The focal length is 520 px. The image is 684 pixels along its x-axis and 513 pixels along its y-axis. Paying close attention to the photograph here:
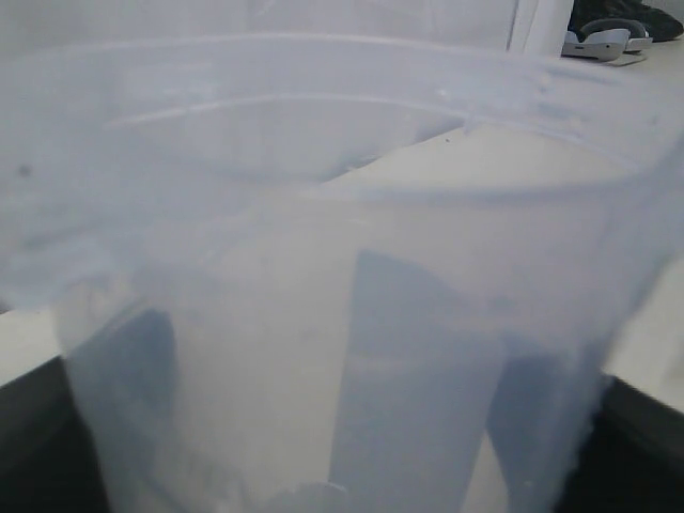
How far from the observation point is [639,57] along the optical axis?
1.14 m

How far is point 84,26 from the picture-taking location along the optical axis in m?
0.30

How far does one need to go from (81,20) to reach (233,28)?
0.349 feet

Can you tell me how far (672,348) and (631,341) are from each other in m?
0.02

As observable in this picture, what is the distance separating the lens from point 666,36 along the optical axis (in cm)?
140.8

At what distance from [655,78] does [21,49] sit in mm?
983

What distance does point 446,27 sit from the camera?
0.57 m

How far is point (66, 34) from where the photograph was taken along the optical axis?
0.30 meters

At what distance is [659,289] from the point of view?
32.2cm

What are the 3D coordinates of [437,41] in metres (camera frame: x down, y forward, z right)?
(-0.206, 0.569, 0.105)

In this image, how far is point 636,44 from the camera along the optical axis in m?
1.12

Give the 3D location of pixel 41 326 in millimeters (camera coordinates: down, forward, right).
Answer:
(50, 285, -160)

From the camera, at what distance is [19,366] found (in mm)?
257

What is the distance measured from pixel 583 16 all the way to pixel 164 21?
129.3cm
